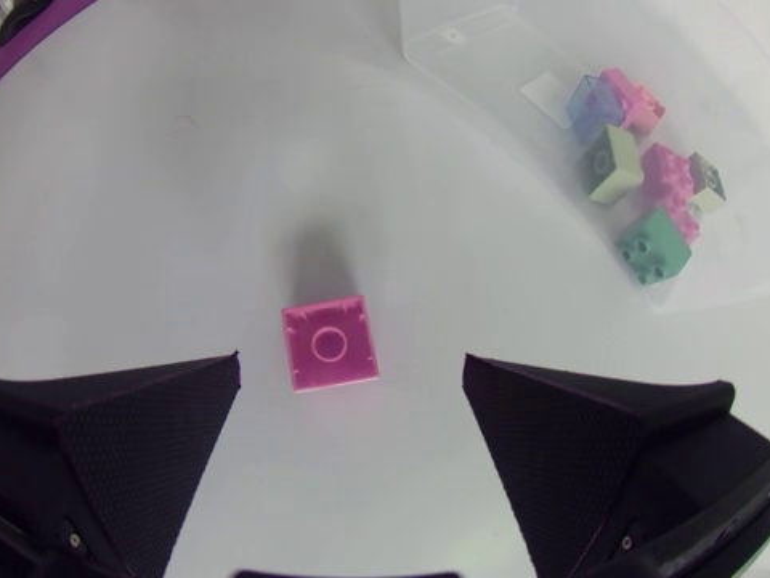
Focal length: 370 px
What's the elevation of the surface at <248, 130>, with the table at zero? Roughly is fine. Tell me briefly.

It's 0 millimetres up.

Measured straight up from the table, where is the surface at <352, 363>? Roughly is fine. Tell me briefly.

Its height is 22 millimetres.

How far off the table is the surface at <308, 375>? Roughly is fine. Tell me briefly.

It's 22 millimetres up.

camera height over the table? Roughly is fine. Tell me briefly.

The camera is at 155 millimetres.

